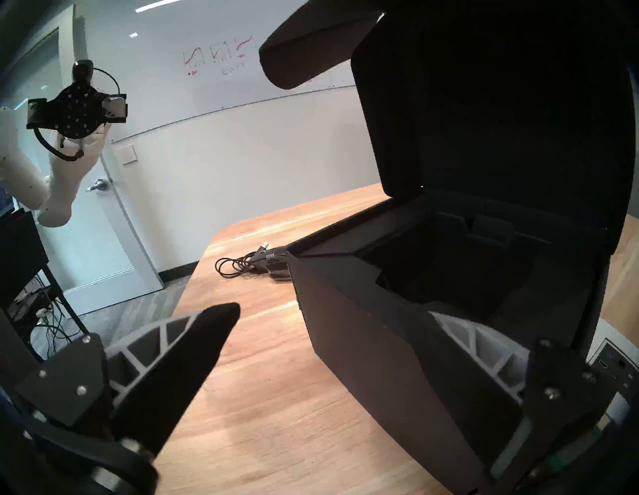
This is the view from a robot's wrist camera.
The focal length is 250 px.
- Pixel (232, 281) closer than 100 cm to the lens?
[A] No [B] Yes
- B
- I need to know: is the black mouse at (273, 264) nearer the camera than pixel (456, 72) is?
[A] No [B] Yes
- A
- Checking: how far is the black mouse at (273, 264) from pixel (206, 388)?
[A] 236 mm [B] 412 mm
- A
